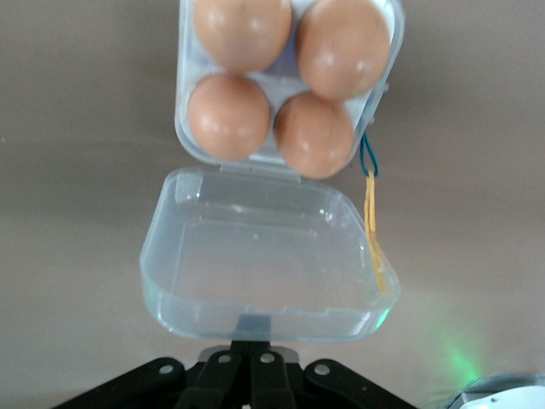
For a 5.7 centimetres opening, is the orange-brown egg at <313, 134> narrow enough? yep
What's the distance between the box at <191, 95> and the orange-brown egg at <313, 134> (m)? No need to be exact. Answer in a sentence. A string stretched from the box at <191, 95> to the orange-brown egg at <313, 134> would measure 0.07 metres.
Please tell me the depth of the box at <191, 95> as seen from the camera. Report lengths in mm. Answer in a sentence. Seen from the camera, the box at <191, 95> lies at a depth of 165 millimetres.
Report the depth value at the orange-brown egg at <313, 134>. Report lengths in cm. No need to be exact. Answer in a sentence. From the lens, the orange-brown egg at <313, 134> is about 17 centimetres away.
